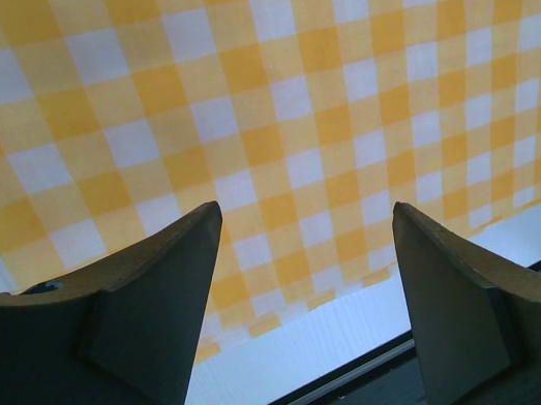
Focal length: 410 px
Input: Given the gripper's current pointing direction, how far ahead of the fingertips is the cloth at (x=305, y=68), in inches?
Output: The cloth at (x=305, y=68) lies ahead of the gripper tips, along the gripper axis, by 5.0 in.
